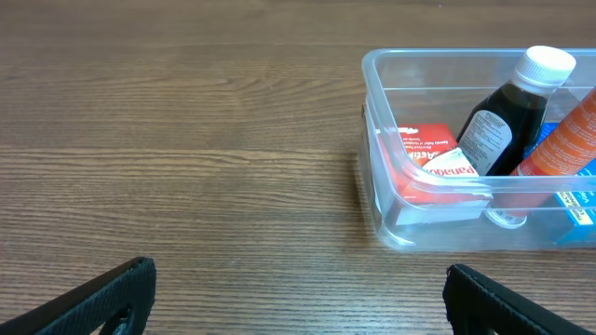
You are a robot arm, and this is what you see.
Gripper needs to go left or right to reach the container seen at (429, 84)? Right
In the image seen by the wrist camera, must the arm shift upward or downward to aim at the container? Up
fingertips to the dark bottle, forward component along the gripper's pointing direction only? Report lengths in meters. ~0.148 m
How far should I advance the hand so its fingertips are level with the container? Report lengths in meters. ~0.190 m
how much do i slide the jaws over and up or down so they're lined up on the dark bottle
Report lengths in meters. Right: 0.155 m; up: 0.003 m
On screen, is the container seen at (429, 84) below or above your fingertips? Above
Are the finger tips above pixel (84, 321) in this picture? Yes
